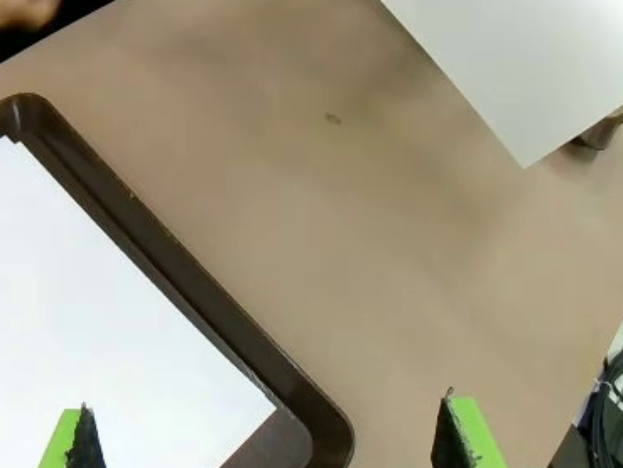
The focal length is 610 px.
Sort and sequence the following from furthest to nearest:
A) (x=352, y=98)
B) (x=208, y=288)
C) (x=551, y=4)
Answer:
(x=352, y=98) > (x=208, y=288) > (x=551, y=4)

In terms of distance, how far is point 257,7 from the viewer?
2.017 ft

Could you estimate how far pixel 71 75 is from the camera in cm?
50.8

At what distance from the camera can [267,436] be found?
16.50 inches

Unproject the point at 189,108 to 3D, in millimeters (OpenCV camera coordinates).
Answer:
(-108, -112, 530)

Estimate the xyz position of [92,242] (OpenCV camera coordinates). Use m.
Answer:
(-0.165, 0.007, 0.441)

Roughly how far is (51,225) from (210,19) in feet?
0.910

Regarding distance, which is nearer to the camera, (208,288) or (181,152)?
(208,288)

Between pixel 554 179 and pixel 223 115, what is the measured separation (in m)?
0.364

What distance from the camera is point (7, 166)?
446 millimetres

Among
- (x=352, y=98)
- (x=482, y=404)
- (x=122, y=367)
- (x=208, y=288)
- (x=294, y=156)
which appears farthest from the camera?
(x=352, y=98)

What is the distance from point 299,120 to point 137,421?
1.008 feet

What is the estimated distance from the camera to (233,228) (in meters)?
0.491

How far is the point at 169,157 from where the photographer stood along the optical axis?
50.2 cm

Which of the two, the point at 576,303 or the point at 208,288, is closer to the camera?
the point at 208,288

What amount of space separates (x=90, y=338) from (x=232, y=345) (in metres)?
0.103

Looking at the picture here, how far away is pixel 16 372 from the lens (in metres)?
0.381

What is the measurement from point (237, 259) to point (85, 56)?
241mm

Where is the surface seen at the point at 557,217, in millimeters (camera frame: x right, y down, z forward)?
(262, -17, 613)

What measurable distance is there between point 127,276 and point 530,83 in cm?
32.1

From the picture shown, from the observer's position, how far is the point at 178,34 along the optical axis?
567mm

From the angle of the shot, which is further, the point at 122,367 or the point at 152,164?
the point at 152,164

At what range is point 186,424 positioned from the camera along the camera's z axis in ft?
1.329
